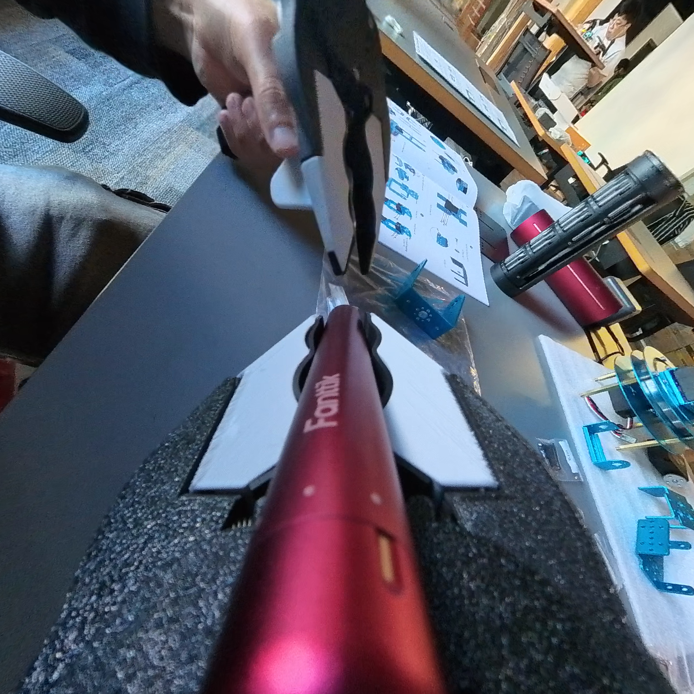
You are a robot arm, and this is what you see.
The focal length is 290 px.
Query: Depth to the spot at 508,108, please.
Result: 126.5 cm.
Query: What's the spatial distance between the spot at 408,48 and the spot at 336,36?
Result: 92.5 cm.
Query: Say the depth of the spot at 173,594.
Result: 4.4 cm.
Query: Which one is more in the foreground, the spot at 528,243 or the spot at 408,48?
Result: The spot at 528,243.
